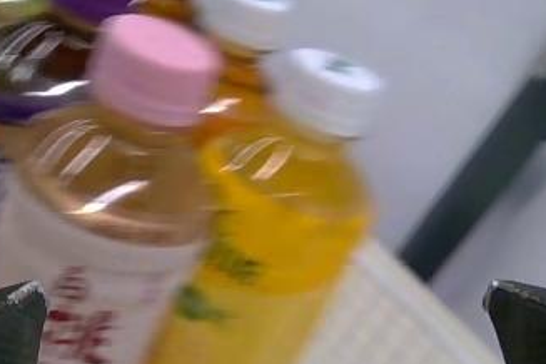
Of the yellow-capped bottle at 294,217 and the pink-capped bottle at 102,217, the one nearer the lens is the pink-capped bottle.
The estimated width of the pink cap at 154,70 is 1.2 inches.
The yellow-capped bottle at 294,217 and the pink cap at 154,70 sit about 3.4 inches from each other.
